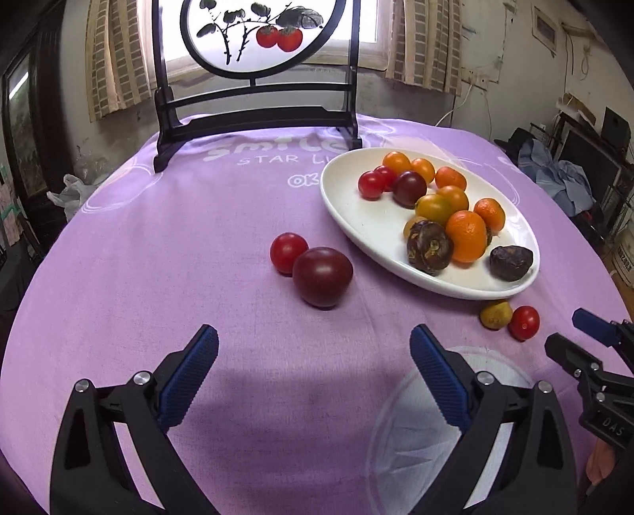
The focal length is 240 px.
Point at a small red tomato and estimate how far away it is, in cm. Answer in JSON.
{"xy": [289, 245], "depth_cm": 18.2}
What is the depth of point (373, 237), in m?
0.214
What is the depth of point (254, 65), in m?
0.300
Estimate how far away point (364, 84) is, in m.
0.824
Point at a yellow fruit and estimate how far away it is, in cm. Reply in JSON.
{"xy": [496, 315], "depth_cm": 14.7}
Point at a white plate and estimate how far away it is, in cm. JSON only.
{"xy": [375, 224], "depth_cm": 22.9}
